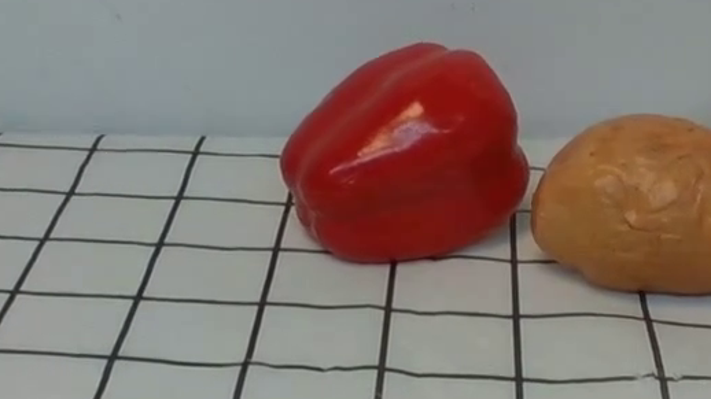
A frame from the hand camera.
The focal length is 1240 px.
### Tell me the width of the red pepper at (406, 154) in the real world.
9.0 cm

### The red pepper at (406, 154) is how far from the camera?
45.3 cm

